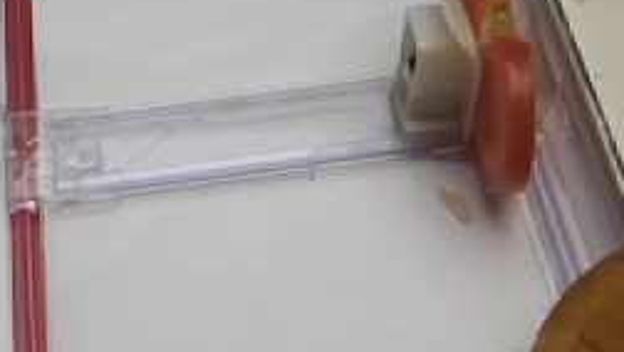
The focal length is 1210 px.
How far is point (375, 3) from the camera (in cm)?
44.0
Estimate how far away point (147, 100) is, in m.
0.420
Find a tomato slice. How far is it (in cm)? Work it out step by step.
Pixel: (508, 95)
Endpoints: (501, 194), (507, 38)
Span in the image = √((507 - 501)² + (194 - 38)²) = 156 px
Actual span ≈ 4.6 cm
Distance from the camera = focal length · actual span / span in the image = 1210 · 4.6 / 156 = 35.7 cm
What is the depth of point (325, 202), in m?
0.393
